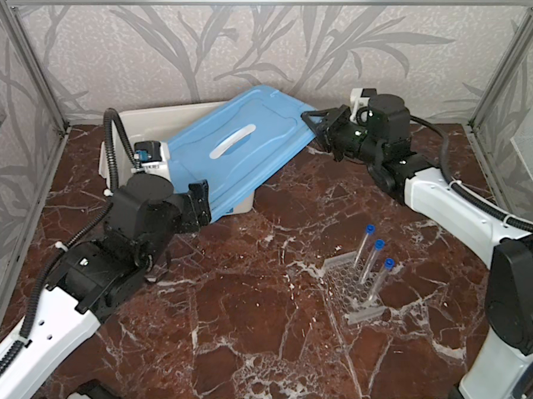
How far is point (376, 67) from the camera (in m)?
1.15
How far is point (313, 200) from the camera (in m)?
1.08
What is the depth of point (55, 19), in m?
1.02
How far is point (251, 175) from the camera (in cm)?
82.3
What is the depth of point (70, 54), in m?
1.10
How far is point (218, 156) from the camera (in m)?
0.88
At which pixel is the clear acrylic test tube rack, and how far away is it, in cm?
(361, 302), 90.2 cm
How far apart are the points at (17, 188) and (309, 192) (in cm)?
71.9
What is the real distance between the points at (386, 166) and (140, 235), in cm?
39.3
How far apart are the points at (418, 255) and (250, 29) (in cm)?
65.8
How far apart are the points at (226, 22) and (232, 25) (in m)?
0.02
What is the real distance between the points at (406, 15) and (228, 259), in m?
0.71
